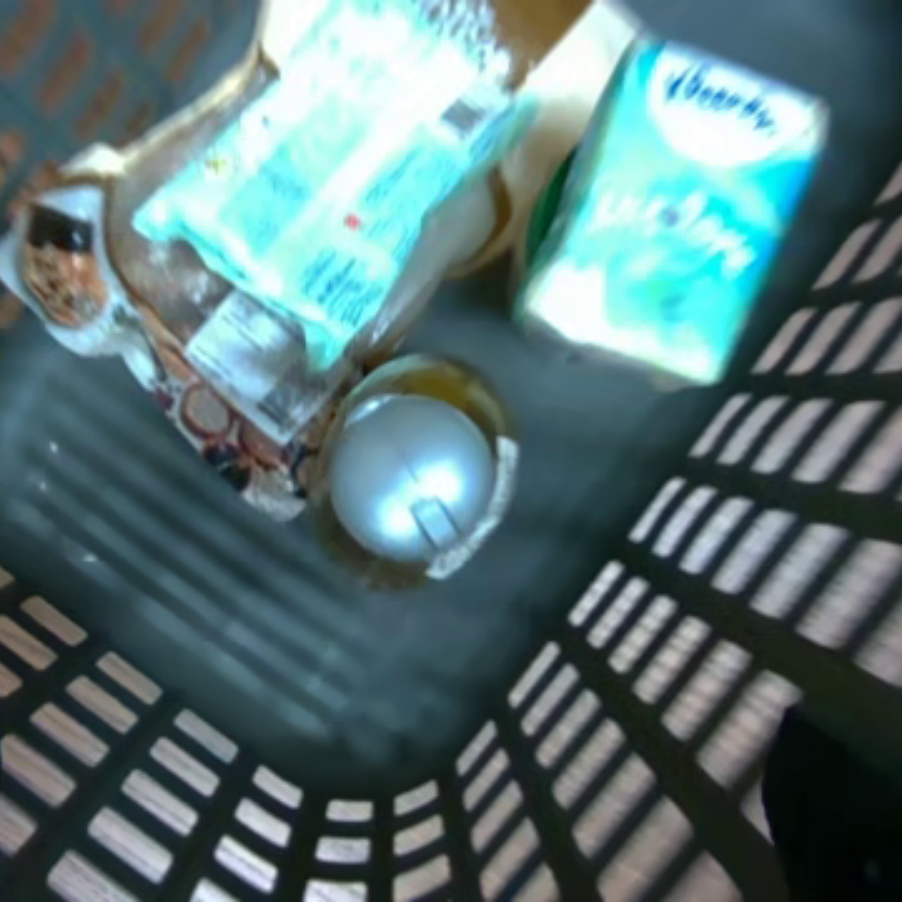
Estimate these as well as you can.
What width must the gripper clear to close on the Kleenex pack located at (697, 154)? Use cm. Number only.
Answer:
5.2
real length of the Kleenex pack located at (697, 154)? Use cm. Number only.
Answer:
7.5
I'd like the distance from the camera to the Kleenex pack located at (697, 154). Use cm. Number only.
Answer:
19.5
